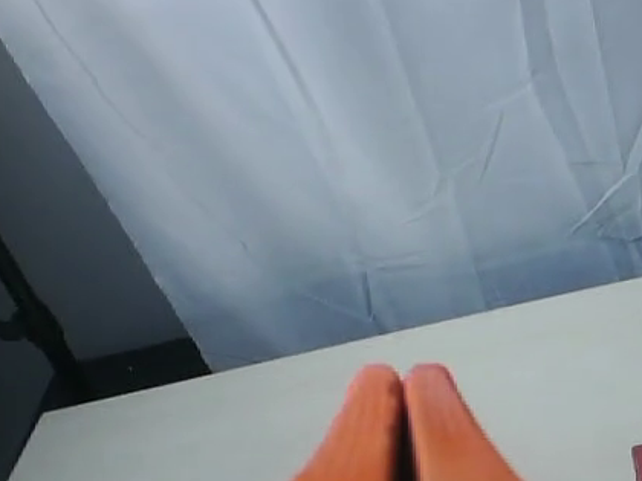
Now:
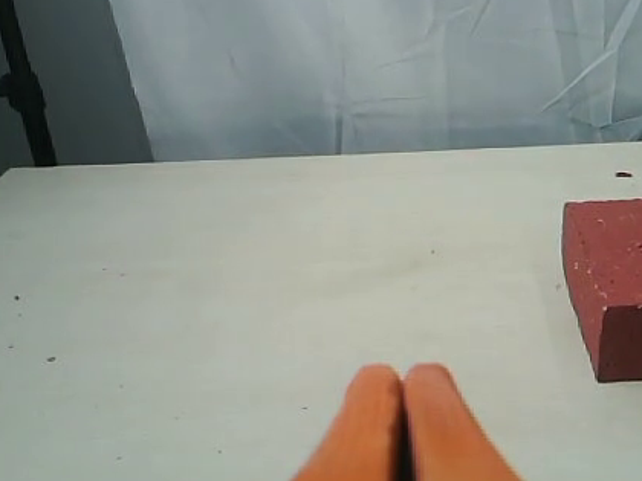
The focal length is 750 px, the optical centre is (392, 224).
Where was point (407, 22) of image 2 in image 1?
[412, 184]
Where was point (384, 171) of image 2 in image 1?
[420, 356]
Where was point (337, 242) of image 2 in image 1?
hidden
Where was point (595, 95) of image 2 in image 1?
[623, 214]
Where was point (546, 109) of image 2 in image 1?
[573, 235]
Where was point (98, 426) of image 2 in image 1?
out of view
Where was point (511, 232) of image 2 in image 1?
[573, 443]
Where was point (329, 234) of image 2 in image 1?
hidden
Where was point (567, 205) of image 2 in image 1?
[636, 450]
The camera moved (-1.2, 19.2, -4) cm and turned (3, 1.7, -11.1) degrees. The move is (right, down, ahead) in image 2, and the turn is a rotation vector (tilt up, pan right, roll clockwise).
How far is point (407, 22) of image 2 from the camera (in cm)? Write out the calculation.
Match in image 1: (412, 184)
Lens distortion: small
Corrected for the turn = (412, 184) rotated by (-3, -1.7, 11.1) degrees = (393, 226)
Disparity in y = 226 − 22 = 204 px
Pixels from centre = 226 − 224 = 2 px
Depth = (focal length × move down − pixels from centre × move ahead) / disparity = (750 × 19.2 − 2 × (-4)) / 204 = (14400 − (-8)) / 204 = 14408 / 204 = 70.6 cm
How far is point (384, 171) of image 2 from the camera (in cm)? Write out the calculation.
Match in image 1: (420, 356)
Lens distortion: small
Corrected for the turn = (420, 356) rotated by (-3, -1.7, 11.1) degrees = (368, 397)
Disparity in y = 397 − 171 = 226 px
Pixels from centre = 397 − 224 = 173 px
Depth = (focal length × move down − pixels from centre × move ahead) / disparity = (750 × 19.2 − 173 × (-4)) / 226 = (14400 − (-692)) / 226 = 15092 / 226 = 66.8 cm
